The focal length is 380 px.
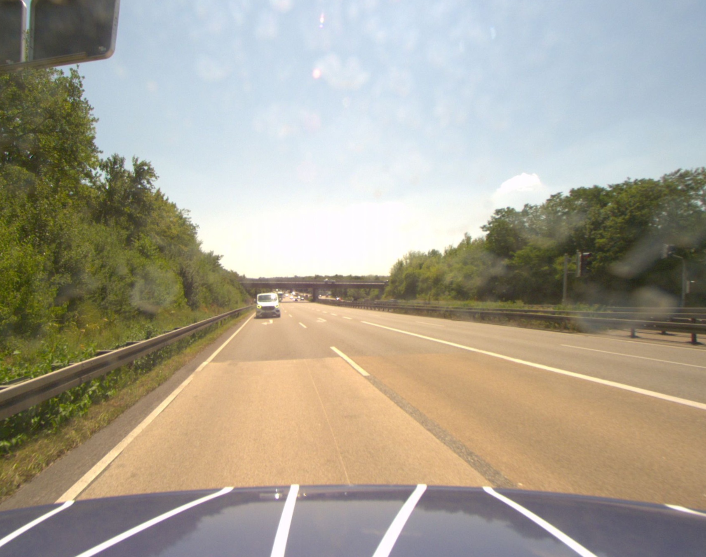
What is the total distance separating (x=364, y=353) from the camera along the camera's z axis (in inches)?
428

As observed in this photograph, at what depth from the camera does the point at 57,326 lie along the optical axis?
1017 centimetres

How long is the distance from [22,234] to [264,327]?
12127mm

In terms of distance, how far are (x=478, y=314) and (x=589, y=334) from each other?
829 cm

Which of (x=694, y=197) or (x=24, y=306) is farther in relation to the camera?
(x=694, y=197)

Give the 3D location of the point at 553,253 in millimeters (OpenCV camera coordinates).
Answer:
(25660, -3089, 54991)

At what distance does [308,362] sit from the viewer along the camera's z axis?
963 centimetres

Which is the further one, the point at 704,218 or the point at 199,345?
the point at 704,218

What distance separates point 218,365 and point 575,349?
10938mm

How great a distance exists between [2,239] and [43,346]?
3.04 metres

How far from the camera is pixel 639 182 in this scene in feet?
182

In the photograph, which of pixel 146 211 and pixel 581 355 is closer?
pixel 581 355

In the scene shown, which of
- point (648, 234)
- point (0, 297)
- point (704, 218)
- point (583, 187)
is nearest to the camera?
point (0, 297)

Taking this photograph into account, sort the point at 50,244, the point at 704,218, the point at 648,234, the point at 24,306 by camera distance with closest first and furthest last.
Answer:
1. the point at 24,306
2. the point at 50,244
3. the point at 704,218
4. the point at 648,234

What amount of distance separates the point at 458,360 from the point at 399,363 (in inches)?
56.1

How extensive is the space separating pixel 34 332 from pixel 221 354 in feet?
16.7

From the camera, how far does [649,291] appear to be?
4678 centimetres

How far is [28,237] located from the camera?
9973 millimetres

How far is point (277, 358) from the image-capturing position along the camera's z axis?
32.2 ft

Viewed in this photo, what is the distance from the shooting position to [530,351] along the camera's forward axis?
39.1 ft

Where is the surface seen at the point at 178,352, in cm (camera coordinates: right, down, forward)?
(-534, 225, 1054)

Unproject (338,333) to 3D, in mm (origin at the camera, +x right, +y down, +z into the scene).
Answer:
(-849, 2531, 17129)

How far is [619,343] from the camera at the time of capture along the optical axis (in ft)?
49.4
